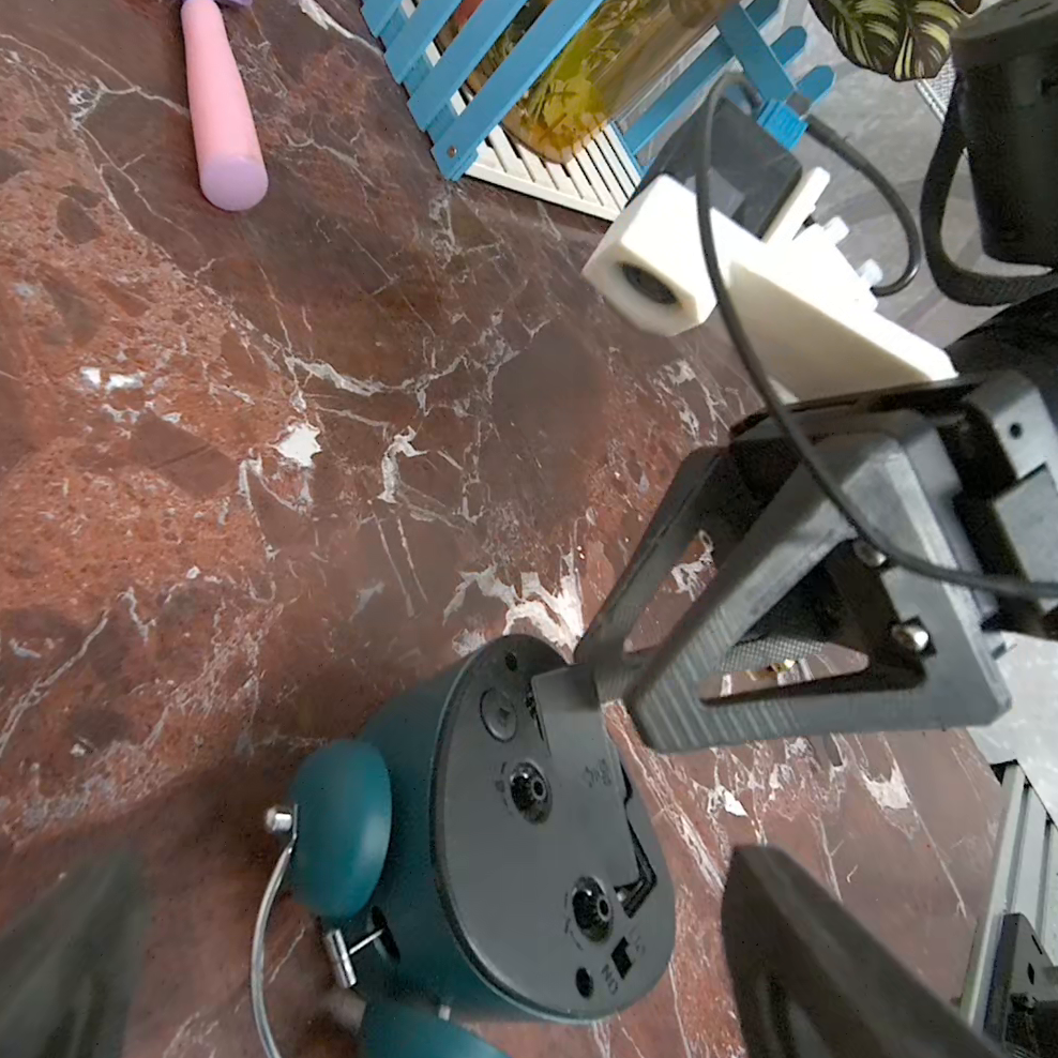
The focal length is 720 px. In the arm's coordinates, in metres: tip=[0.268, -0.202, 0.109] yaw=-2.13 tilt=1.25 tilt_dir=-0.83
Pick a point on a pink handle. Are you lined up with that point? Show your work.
Pink handle: pixel (224, 127)
Going straight down, the gripper lands at: (144, 976)
Offset right in the image ~ -0.044 m (as if seen from straight overhead; perspective puts the point's pixel right of the landing spot)
Offset up in the image ~ 0.252 m
Image right, in the arm's axes = (cos(yaw), sin(yaw)) = (cos(-2.13), sin(-2.13)) = (-0.531, -0.848)
Image up, in the arm's axes = (-sin(yaw), cos(yaw)) = (0.848, -0.531)
Move = offset right * image right + offset up * image up = -0.044 * (-0.531, -0.848) + 0.252 * (0.848, -0.531) = (0.237, -0.097) m
Target = tip + move = (0.268, -0.202) + (0.237, -0.097) = (0.505, -0.299) m
Length of the move = sqrt(0.237**2 + (-0.097)**2) = 0.256 m
Lined up (within 0.02 m)? 0.256 >= 0.02, so no
